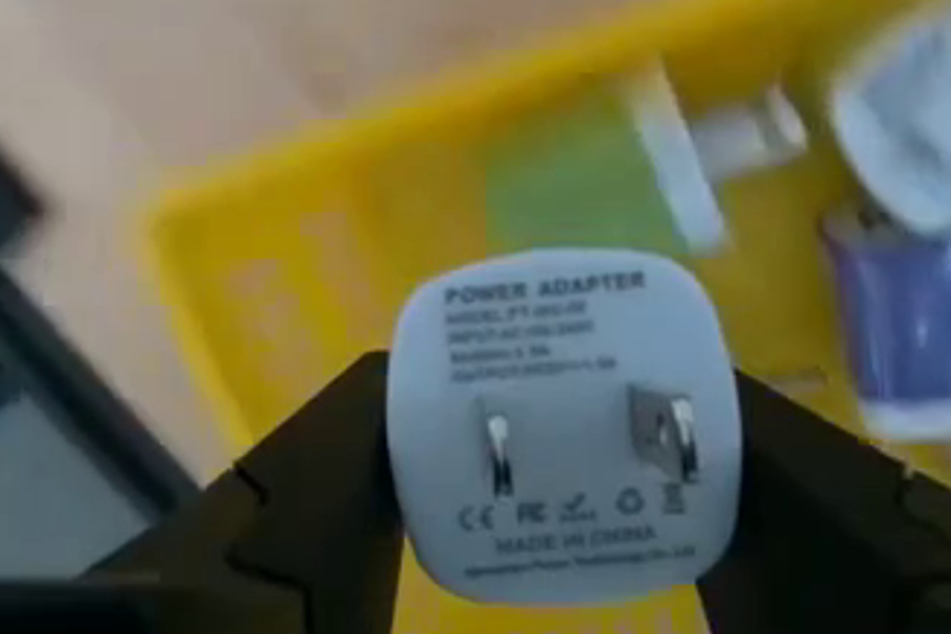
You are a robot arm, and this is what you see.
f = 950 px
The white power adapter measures 30 mm across.
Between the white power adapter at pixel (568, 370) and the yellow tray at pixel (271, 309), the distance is 100 mm.
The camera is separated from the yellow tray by 172 mm.
